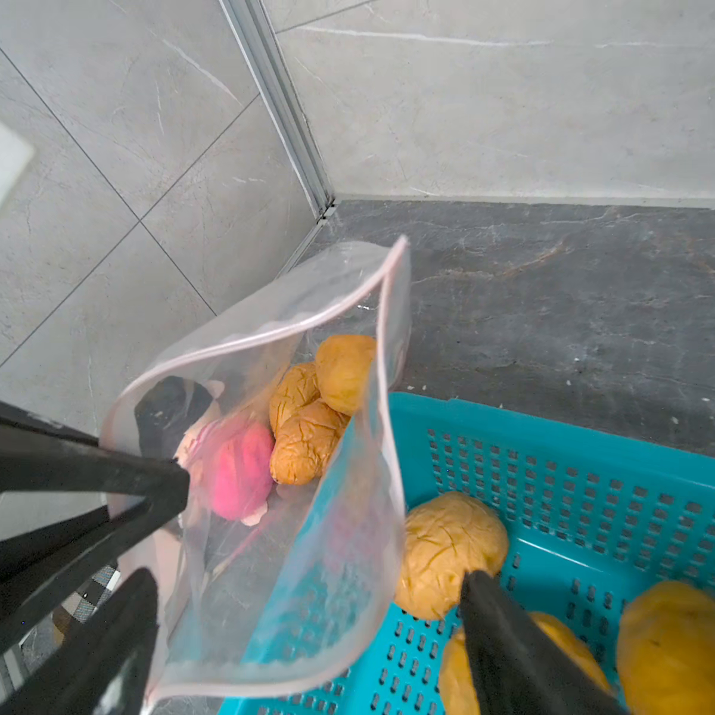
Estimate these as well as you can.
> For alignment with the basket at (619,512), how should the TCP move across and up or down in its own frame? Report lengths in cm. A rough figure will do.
17 to the right; 9 down
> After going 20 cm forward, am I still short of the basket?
no
